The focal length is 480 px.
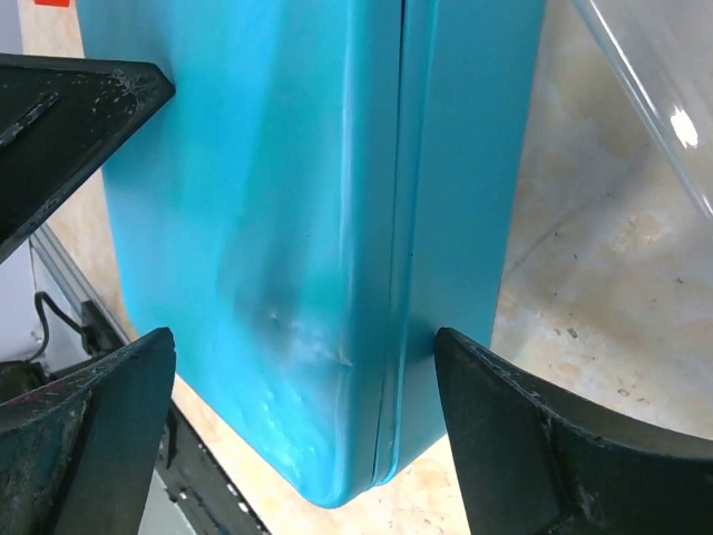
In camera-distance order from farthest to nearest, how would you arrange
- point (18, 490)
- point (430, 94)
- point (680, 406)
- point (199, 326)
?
point (199, 326)
point (680, 406)
point (430, 94)
point (18, 490)

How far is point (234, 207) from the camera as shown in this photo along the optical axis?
14.7 centimetres

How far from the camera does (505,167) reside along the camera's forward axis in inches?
5.82

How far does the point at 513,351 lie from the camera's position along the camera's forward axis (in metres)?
0.175

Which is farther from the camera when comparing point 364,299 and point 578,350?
point 578,350

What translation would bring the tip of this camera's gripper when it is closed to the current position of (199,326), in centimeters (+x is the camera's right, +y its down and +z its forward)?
(-4.6, 0.1, 3.7)

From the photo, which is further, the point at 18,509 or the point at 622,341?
the point at 622,341

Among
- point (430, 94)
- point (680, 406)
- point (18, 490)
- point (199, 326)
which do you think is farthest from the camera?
point (199, 326)

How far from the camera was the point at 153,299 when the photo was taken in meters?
0.216

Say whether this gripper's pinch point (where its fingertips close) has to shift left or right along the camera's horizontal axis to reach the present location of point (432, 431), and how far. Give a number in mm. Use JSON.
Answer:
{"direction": "right", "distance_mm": 41}

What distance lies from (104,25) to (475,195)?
0.545 ft

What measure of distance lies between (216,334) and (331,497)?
0.069 metres

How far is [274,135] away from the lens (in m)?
0.125

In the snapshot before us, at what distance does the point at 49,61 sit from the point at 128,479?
127 mm

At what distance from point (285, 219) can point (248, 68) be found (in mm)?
42

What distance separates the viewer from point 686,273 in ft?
0.439

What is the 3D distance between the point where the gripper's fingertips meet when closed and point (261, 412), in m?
0.035

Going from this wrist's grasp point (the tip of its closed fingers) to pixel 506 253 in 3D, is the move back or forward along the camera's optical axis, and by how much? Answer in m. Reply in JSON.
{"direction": "forward", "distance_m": 0.019}

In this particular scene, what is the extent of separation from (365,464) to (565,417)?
76 mm

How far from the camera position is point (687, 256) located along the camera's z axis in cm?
13.3

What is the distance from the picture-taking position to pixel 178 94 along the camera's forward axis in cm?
15.9

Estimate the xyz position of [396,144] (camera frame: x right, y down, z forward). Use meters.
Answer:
(0.009, -0.028, 0.113)

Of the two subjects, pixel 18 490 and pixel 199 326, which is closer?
pixel 18 490

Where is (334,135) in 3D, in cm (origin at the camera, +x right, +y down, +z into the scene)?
(-0.5, -3.0, 10.9)

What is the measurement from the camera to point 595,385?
15.8cm

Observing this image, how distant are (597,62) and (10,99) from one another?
0.171 metres

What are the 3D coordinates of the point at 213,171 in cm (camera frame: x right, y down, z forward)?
(-4.6, -3.1, 15.2)
